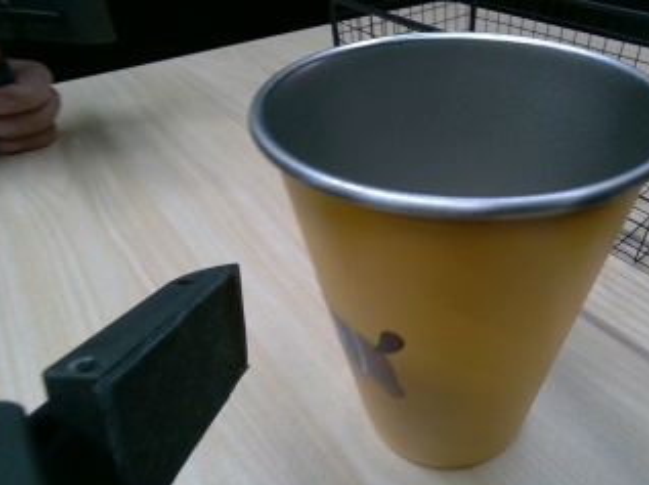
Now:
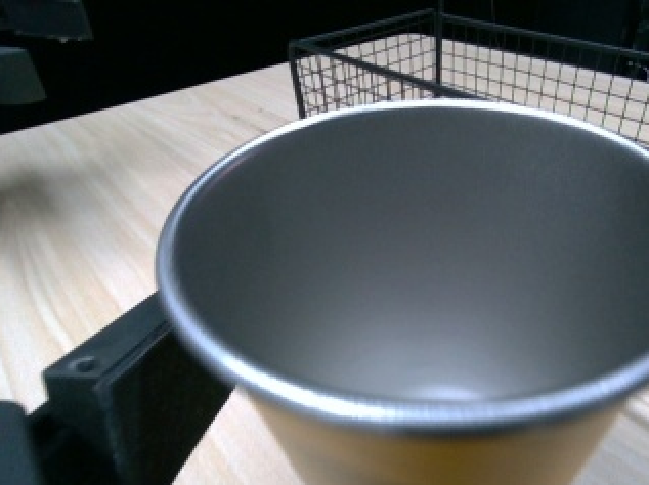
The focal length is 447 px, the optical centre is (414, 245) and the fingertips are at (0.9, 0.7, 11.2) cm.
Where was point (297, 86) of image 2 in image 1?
[337, 42]
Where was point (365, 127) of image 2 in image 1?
[405, 53]
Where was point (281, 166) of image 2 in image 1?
[336, 76]
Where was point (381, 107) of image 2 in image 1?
[419, 37]
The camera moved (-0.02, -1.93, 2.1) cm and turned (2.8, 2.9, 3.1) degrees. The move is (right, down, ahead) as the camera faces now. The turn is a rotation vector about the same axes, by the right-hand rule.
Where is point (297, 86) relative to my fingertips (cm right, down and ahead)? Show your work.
In image 1: (337, 42)
Lens distortion: small, but the parallax is too slight for a reliable depth
Depth by eye ~ 31.1 cm
Right of the camera = (x - centre x) * depth / focal length = (297 - 414) * 31.1 / 447 = -8.1 cm
Down from the camera = (y - centre y) * depth / focal length = (86 - 245) * 31.1 / 447 = -11.1 cm
Offset = (right, down, depth) - fingertips = (-8.1, -11.1, 31.1) - (0.9, 0.7, 11.2) = (-9.0, -11.8, 19.9) cm
Between the fingers? no
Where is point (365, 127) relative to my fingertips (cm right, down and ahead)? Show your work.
In image 1: (405, 53)
Lens distortion: small
Without the rotation = (405, 53) rotated by (-2.8, -2.9, -3.1) degrees = (373, 79)
Disparity in y = 79 - 127 = -48 px
Pixels from centre = 79 - 245 = -166 px
Depth = (focal length * move down - pixels from centre * move ahead) / disparity = (447 * (-1.93) - (-166) * 2.1) / (-48) = (-862.71 - (-348.6)) / (-48) = -514.11 / (-48) = 10.7 cm
Right of the camera = (x - centre x) * depth / focal length = (365 - 414) * 10.7 / 447 = -1.2 cm
Down from the camera = (y - centre y) * depth / focal length = (127 - 245) * 10.7 / 447 = -2.8 cm
Offset = (right, down, depth) - fingertips = (-1.2, -2.8, 10.7) - (0.9, 0.7, 11.2) = (-2.1, -3.5, -0.5) cm
Between the fingers? no
